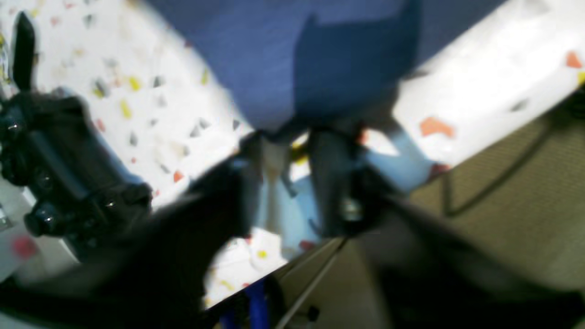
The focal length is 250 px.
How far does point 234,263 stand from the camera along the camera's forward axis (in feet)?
0.57

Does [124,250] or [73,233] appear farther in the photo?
[73,233]

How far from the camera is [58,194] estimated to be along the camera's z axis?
163 mm

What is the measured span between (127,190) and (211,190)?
0.383 ft

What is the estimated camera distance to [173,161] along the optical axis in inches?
5.97

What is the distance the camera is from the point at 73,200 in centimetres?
16.0

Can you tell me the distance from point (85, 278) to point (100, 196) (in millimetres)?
139

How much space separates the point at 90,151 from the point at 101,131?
0.053ft

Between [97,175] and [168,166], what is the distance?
0.05 metres

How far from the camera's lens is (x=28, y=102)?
0.15 meters

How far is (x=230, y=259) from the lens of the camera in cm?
17.3

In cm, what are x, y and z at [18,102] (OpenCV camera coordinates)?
(-17.6, -4.1, 15.2)

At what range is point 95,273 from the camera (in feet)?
0.17

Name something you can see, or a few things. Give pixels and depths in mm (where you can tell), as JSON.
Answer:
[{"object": "black gamepad", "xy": [59, 168], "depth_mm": 158}, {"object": "T-shirt", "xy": [274, 60]}]

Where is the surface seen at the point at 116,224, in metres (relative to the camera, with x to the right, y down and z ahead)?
(-0.119, 0.037, 0.162)

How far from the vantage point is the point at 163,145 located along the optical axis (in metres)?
0.15
